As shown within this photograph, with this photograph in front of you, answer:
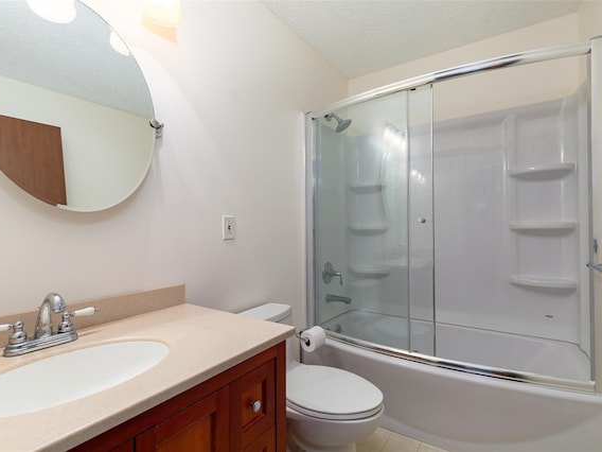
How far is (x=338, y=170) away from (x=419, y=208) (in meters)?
0.63

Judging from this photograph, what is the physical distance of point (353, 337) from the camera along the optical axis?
1.87 meters

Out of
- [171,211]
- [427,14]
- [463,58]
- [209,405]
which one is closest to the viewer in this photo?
[209,405]

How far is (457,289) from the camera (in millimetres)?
2195

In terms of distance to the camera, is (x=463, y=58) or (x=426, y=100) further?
(x=463, y=58)

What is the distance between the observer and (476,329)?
6.88 feet

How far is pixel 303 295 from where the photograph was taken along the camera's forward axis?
201cm

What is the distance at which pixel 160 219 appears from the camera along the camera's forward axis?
1.18 metres

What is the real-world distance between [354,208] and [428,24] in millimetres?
1260

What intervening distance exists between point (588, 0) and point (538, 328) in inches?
75.8

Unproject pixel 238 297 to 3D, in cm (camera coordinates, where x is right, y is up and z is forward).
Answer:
(-32, -37, 150)

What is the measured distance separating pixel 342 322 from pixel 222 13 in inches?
76.6

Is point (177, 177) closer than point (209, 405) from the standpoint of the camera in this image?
No

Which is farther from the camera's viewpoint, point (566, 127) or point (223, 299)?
point (566, 127)

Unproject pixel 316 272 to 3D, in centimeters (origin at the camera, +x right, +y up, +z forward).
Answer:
(11, -33, 206)

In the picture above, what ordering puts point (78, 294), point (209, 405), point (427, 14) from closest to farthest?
point (209, 405), point (78, 294), point (427, 14)

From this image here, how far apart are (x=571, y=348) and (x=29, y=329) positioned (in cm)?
261

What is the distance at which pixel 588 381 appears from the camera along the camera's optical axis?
125 cm

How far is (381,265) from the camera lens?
2.07m

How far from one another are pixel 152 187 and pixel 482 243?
214 centimetres

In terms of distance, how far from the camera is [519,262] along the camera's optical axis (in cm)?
199

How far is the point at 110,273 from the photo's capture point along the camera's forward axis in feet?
3.36

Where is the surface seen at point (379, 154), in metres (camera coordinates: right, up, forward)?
(0.55, 0.49, 2.02)
